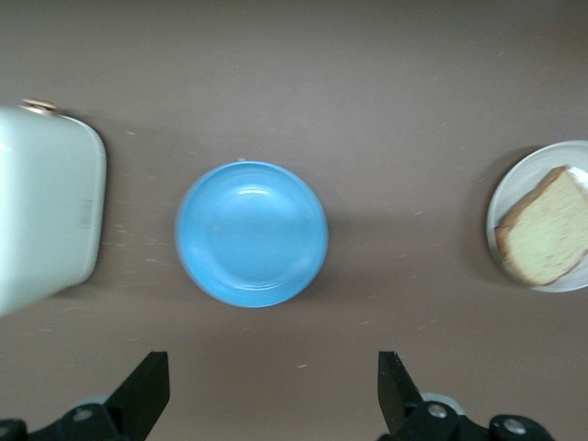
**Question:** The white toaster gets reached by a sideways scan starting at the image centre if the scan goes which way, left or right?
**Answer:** left

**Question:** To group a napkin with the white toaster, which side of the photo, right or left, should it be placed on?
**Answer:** left

